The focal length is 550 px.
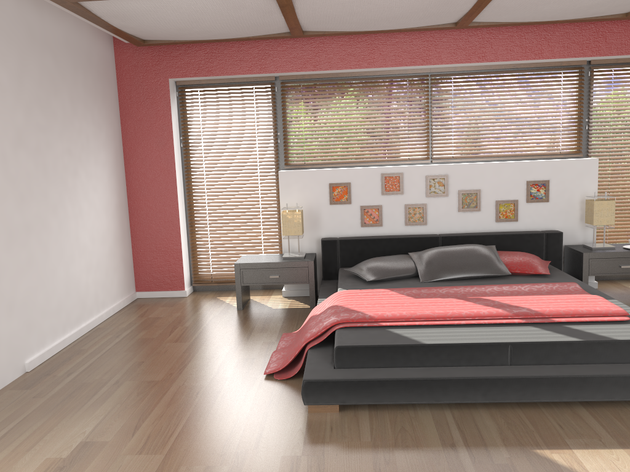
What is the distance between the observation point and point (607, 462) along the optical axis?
2276mm

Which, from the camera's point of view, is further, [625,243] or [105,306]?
[625,243]

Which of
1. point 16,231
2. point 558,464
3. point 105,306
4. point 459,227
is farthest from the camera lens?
point 459,227

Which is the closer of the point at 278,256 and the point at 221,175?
the point at 278,256

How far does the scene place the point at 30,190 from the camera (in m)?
3.68

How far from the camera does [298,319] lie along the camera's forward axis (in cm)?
447

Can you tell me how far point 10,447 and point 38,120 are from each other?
7.31ft

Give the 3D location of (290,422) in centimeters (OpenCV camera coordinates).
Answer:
(-12, 94, 273)

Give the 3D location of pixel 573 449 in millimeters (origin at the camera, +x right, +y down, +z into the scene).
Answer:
(1130, 934, 2384)

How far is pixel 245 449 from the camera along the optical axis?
8.19 ft

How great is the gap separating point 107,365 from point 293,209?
2205 millimetres

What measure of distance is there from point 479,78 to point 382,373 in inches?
134

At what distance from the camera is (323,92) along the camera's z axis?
523cm

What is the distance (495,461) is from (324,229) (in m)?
3.08

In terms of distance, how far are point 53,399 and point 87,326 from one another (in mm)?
1293

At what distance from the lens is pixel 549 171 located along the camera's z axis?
4.95 meters

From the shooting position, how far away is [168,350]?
388 cm

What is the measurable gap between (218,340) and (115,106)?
254cm

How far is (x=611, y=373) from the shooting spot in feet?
8.87

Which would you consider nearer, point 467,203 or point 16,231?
point 16,231

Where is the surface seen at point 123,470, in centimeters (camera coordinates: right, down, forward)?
(-83, 102, 237)

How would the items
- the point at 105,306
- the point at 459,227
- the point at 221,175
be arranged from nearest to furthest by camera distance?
the point at 105,306, the point at 459,227, the point at 221,175

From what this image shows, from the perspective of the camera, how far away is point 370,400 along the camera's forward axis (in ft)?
9.11
